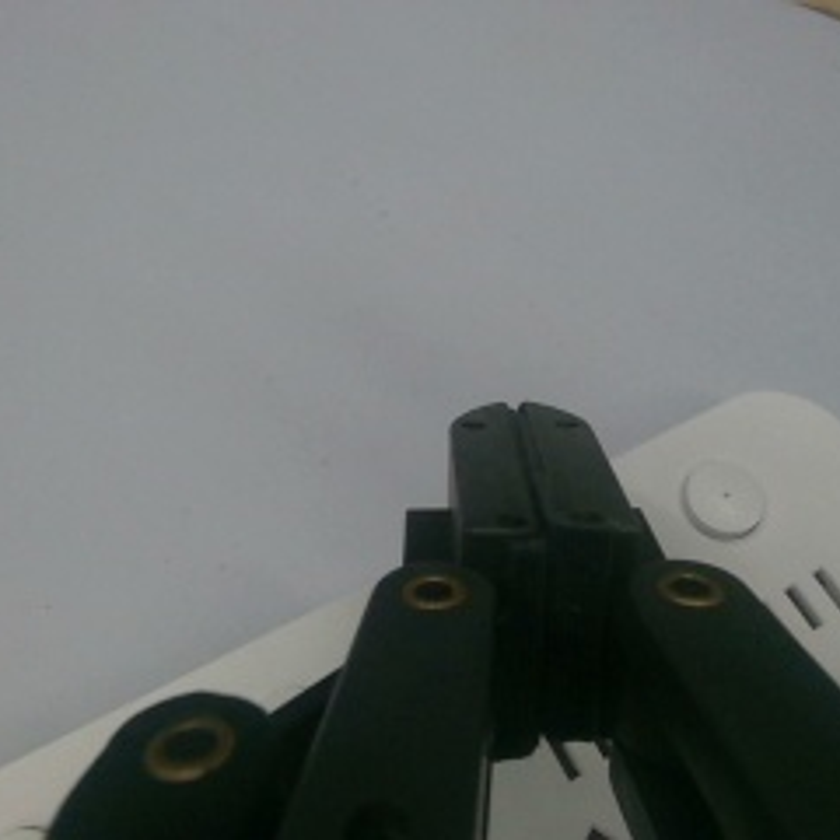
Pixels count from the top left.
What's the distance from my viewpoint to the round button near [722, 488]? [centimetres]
13.8 cm
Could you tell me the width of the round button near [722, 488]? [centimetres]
1.5 cm
